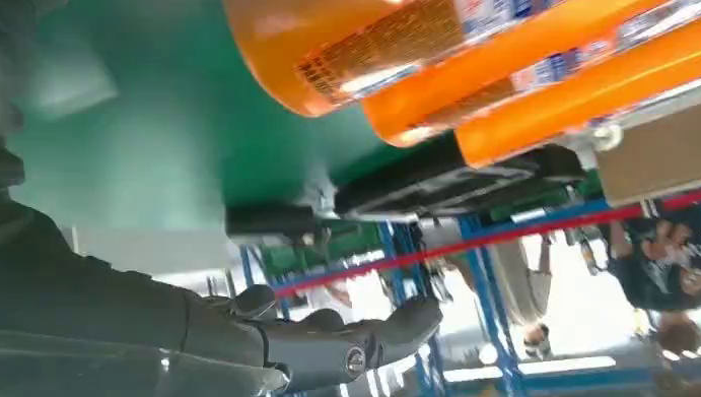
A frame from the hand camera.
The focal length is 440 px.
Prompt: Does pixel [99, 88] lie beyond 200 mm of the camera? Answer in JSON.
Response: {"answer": true}

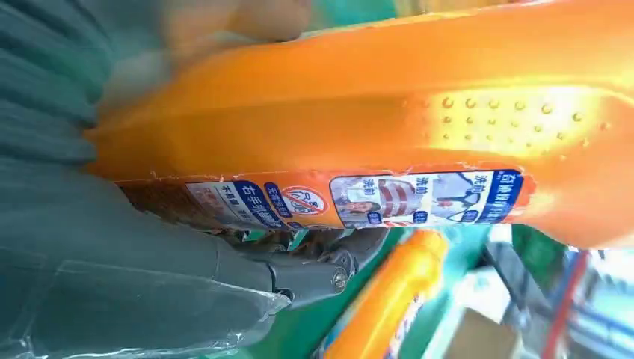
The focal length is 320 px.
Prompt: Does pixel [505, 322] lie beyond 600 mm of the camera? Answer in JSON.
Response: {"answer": true}

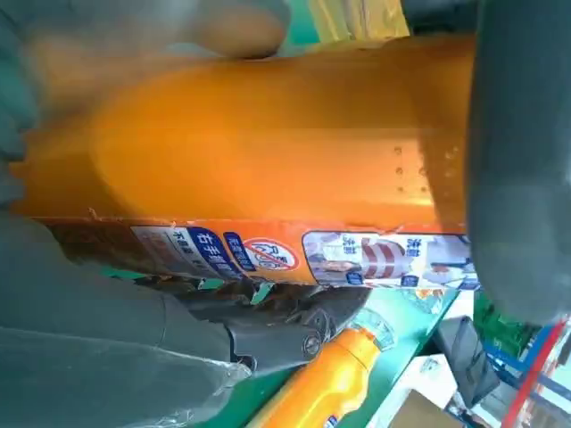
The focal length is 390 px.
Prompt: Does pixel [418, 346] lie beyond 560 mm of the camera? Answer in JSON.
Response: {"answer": true}

